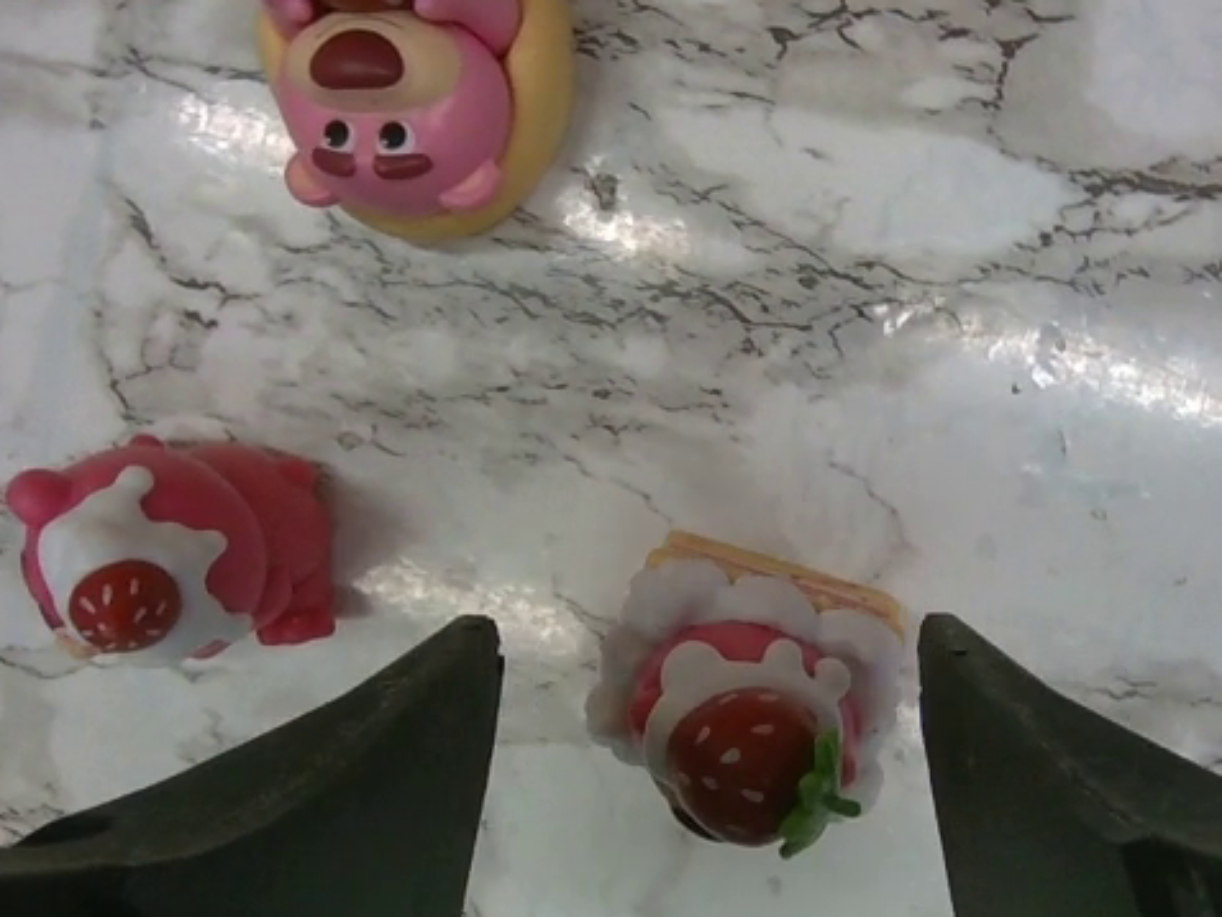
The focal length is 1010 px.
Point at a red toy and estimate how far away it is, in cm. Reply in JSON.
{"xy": [167, 554], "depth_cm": 14.7}
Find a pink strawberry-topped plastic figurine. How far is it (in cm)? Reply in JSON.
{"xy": [749, 682], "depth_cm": 14.3}
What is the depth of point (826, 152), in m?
0.187
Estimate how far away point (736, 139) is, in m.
0.188
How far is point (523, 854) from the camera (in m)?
0.209
